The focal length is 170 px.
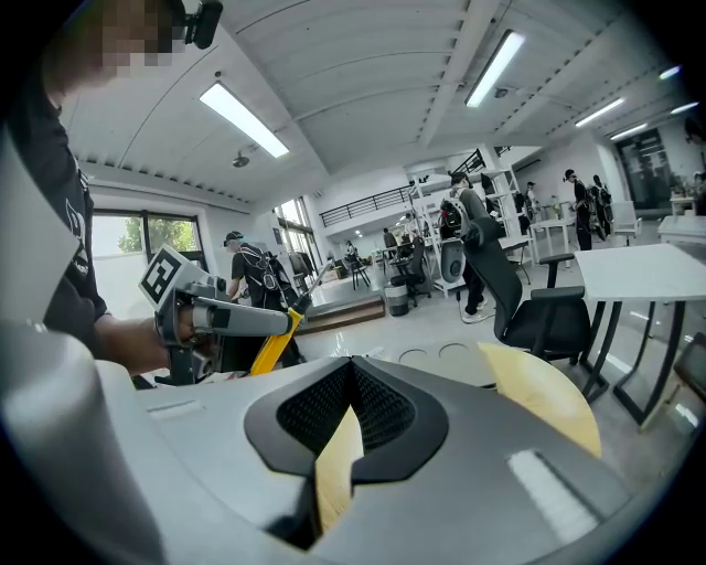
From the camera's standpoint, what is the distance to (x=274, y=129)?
140.0 cm

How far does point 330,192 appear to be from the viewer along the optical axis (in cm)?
501.9

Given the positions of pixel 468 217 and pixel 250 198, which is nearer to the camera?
pixel 468 217

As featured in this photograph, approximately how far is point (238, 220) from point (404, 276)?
3.369m

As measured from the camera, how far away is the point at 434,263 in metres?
2.837

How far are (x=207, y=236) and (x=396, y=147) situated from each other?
3.659 meters

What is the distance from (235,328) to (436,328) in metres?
2.064

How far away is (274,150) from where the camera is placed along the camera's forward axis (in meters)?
1.533

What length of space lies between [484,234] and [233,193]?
12.097 feet

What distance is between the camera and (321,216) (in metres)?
5.196

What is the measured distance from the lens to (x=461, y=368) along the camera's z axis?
314mm

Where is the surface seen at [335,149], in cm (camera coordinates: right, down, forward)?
(-29.7, -210.4, 238.5)

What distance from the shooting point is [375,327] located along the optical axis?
236.1 centimetres

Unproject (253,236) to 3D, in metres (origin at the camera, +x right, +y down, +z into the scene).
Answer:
(-2.164, -0.846, 3.234)

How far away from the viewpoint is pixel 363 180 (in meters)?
4.819

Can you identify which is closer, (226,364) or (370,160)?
(226,364)

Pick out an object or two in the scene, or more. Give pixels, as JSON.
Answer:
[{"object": "held screwdriver", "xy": [269, 344]}]

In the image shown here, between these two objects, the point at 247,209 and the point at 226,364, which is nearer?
the point at 226,364
